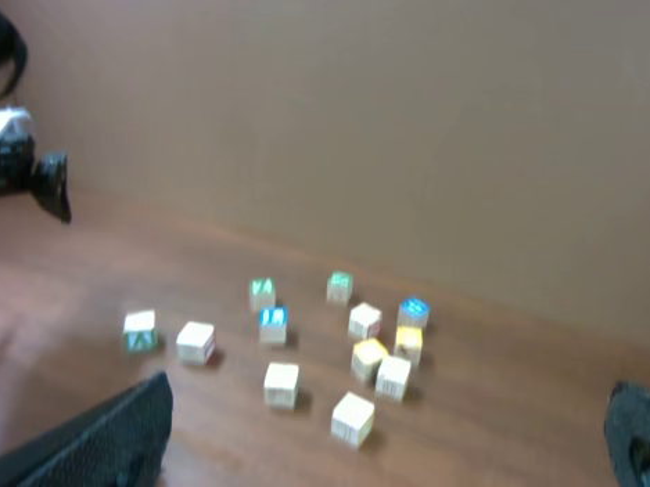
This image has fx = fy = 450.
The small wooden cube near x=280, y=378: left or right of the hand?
From what I can see, left.
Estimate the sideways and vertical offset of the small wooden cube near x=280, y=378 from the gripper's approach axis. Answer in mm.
You'd move 110 mm left and 242 mm down.
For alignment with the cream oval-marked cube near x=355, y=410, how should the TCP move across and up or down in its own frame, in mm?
You'd move 33 mm left and 251 mm down.
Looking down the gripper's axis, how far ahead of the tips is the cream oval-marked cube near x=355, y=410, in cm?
24.3 cm more.
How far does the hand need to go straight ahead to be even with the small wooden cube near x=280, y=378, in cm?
27.4 cm in the pointing direction.
